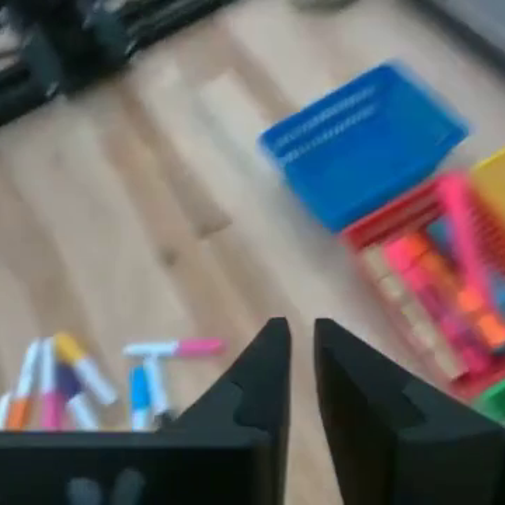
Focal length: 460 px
how far ahead of the gripper tips is the marker at (69, 349) along its axis
A: 165 millimetres B: 105 millimetres C: 259 millimetres
C
find the forward offset of the blue bin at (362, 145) from the fingertips along the gripper's axis
A: 380 millimetres B: 732 millimetres C: 197 millimetres D: 102 millimetres
A
Does the blue bin appear on the right-hand side relative to the gripper?
A: No B: Yes
B
Need to know: does aligning with the marker at (69, 349) require a leftward move of the jaws?
A: Yes B: No
A
Wrist camera view: which way, up or down, to aim the gripper at the marker at (69, 349)?
A: up B: down
B
